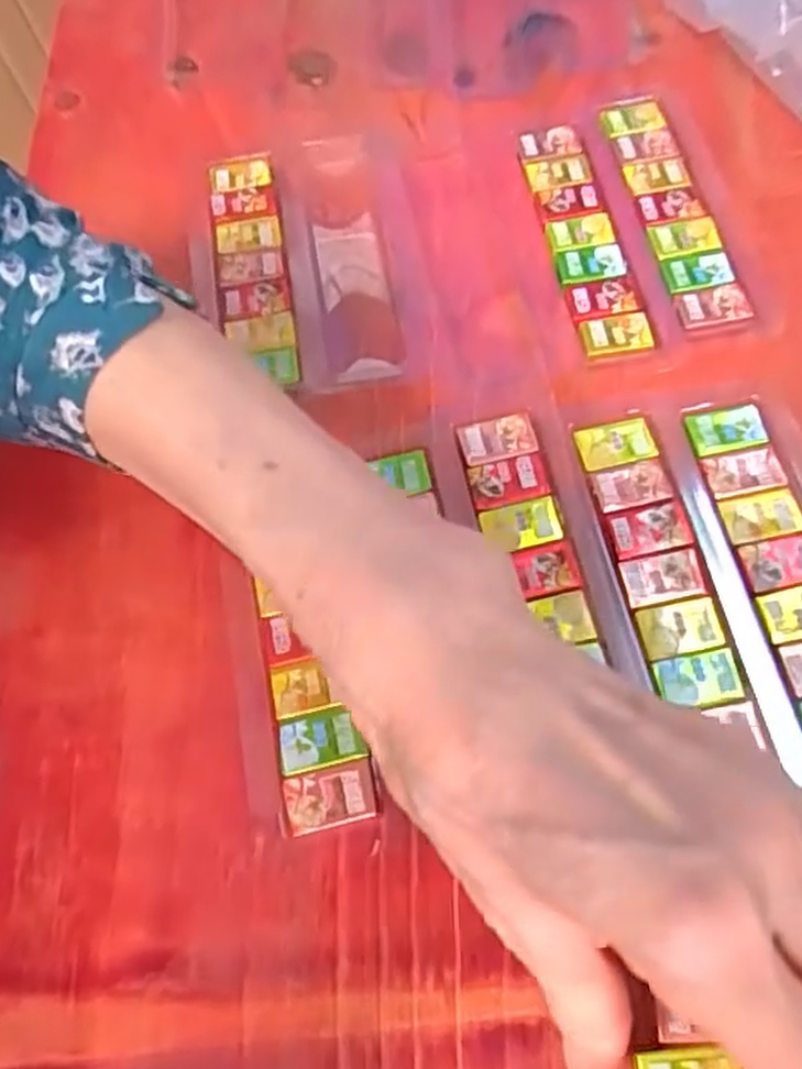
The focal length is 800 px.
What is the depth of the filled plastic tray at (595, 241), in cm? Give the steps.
Opposite edges: (540, 130), (624, 354)
Physical size ≈ 9.5 cm
Size in pixels = √((624 − 540)² + (354 − 130)²) = 239 px
Distance = focal length × physical size ÷ size in pixels = 800 × 9.5 ÷ 239 = 31.8 cm
